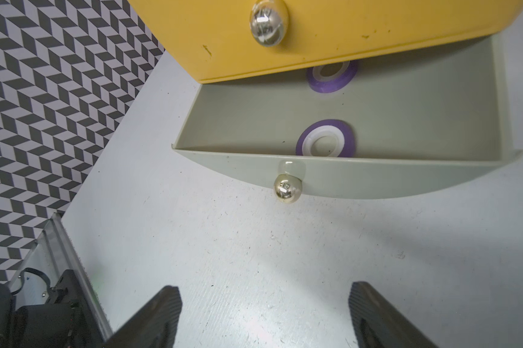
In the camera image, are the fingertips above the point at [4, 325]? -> Yes.
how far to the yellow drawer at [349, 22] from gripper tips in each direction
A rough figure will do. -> Should be 5 centimetres right, 11 centimetres up and 6 centimetres forward.
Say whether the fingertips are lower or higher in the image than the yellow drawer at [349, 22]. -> The fingertips are lower in the image.
